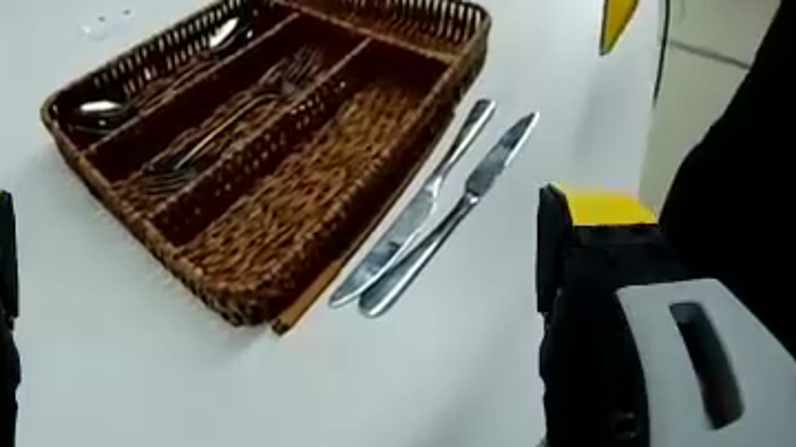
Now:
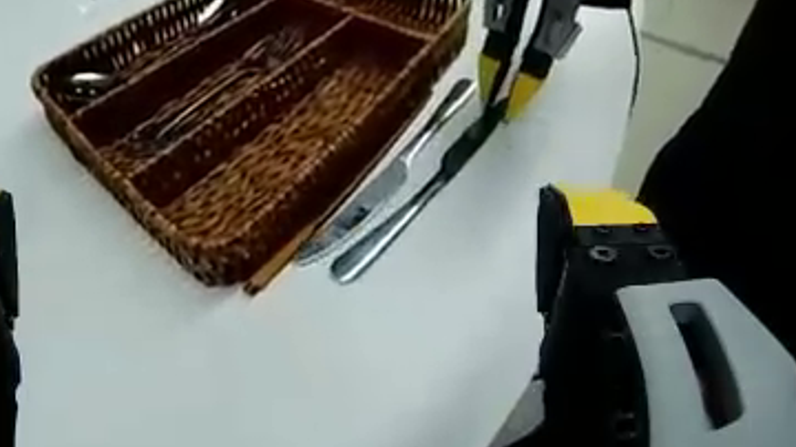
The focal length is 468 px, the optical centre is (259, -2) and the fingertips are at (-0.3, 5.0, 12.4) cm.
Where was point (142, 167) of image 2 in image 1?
[162, 205]
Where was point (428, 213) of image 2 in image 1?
[454, 241]
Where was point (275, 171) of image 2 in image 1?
[298, 204]
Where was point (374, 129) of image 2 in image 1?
[400, 158]
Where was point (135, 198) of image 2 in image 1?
[157, 238]
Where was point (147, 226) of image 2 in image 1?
[169, 267]
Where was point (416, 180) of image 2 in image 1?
[442, 207]
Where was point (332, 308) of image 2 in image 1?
[358, 342]
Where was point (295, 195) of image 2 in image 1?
[324, 233]
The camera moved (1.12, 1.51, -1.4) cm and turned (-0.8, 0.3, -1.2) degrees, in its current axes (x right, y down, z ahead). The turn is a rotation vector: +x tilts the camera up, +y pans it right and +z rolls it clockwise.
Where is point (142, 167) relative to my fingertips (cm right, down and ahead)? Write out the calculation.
Same point in image 1: (162, 205)
Lens distortion: too large to triangulate
Depth ≈ 28.8 cm
Right of the camera ≈ -7.7 cm
Down from the camera ≈ 11.1 cm
Offset = (right, down, depth) - fingertips = (-7.7, 11.1, 28.8) - (-0.3, 5.0, 12.4) = (-7.4, 6.1, 16.4) cm
Would the fingertips close on that exact spot? no
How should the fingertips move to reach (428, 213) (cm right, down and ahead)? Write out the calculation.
Same point in image 1: (454, 241)
Lens distortion: too large to triangulate
Depth ≈ 27.6 cm
Right of the camera ≈ 11.4 cm
Down from the camera ≈ 14.4 cm
Offset = (right, down, depth) - fingertips = (11.4, 14.4, 27.6) - (-0.3, 5.0, 12.4) = (11.7, 9.4, 15.2) cm
Would the fingertips close on that exact spot? no
